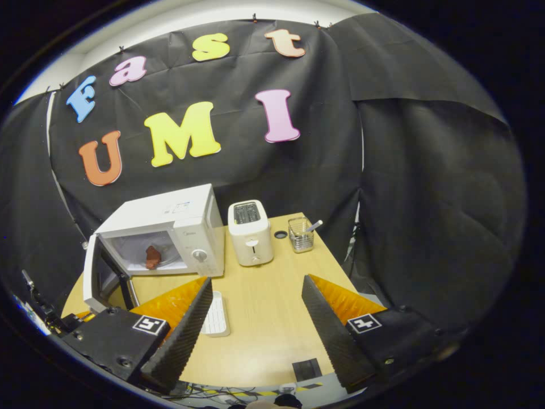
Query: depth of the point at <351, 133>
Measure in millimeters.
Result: 829mm
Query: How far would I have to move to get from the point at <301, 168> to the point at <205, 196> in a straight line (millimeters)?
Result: 520mm
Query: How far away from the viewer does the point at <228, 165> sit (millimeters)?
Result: 828mm
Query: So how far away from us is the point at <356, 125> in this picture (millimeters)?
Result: 812mm
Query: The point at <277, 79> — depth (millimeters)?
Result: 685mm
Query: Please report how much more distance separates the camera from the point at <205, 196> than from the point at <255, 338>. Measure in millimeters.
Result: 249mm
